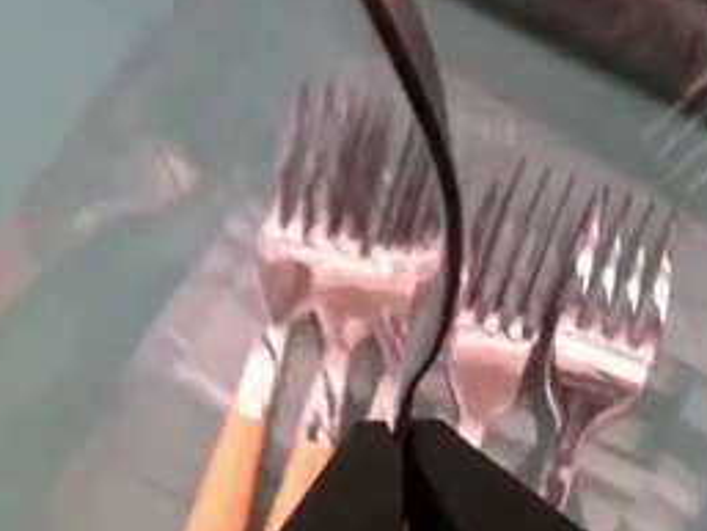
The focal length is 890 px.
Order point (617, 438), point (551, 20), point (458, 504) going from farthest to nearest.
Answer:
point (551, 20) → point (617, 438) → point (458, 504)

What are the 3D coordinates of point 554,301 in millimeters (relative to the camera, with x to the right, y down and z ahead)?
(52, 10, 234)

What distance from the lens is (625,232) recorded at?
238mm

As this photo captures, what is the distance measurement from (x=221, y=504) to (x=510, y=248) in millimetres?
100

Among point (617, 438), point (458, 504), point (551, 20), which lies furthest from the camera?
point (551, 20)

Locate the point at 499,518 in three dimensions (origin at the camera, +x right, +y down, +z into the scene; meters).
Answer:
(0.013, 0.022, 0.077)

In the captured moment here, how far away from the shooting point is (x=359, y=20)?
26.2 cm

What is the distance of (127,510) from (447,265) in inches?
4.23

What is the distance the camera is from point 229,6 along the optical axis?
0.869 feet

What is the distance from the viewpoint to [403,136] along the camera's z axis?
0.819 ft

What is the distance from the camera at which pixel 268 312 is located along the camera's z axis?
0.241 meters

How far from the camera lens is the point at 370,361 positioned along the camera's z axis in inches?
9.15

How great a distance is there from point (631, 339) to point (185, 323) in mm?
118

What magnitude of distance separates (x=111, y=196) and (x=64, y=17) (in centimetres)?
5.8

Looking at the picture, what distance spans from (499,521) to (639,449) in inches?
6.35

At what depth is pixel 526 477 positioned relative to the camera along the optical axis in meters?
0.222

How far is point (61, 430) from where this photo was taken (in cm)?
23.9

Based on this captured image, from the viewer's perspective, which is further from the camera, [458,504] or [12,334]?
[12,334]

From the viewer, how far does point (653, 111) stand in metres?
0.245

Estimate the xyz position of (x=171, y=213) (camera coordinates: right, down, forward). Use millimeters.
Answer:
(-52, -15, 252)

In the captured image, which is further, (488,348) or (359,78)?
(359,78)

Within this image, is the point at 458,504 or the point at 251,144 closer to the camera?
the point at 458,504

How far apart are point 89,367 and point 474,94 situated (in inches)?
5.12
